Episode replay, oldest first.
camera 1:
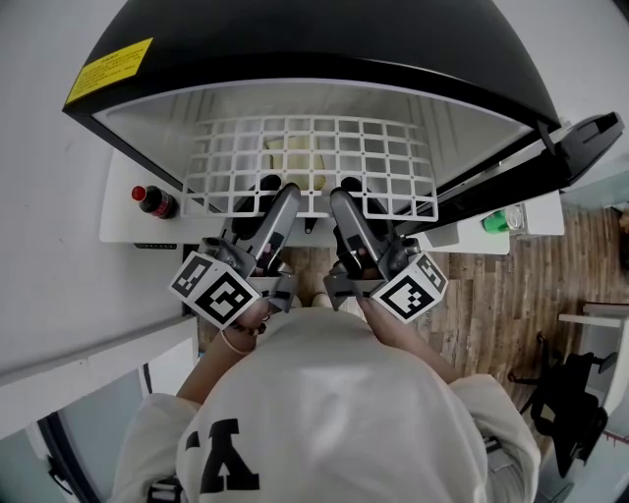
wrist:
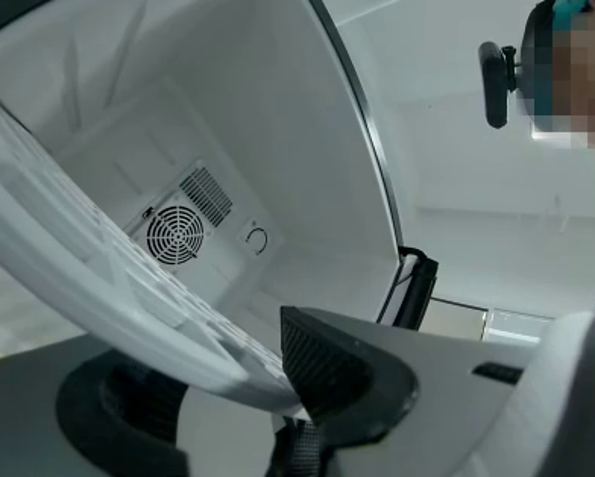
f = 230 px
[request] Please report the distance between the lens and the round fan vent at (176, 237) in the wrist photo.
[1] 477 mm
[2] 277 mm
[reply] [2]
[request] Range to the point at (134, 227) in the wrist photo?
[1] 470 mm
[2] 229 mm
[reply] [2]
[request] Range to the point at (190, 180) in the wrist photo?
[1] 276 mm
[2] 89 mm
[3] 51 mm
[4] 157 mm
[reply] [1]
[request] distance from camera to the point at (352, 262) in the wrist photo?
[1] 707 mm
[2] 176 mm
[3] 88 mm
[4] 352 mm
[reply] [4]
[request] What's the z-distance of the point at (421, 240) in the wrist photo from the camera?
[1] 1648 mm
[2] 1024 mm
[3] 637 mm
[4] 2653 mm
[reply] [4]
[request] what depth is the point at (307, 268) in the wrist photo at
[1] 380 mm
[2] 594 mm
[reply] [1]
